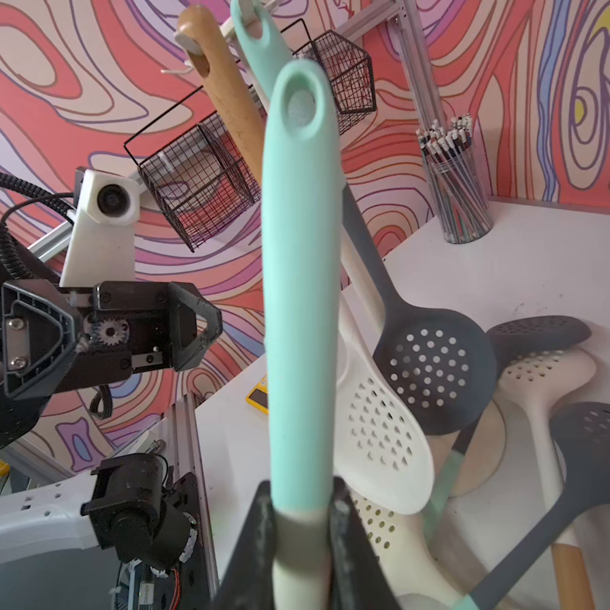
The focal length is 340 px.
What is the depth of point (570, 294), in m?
0.446
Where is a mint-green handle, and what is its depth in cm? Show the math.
Pixel: (303, 159)
Endpoints: (295, 509), (304, 60)
Apparent span = √((304 − 295)² + (509 − 60)²) = 449 px
True span ≈ 8.5 cm
Depth = focal length × true span / apparent span = 340 × 8.5 / 449 = 6.4 cm
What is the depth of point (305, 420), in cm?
7.1
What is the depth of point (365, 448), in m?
0.310
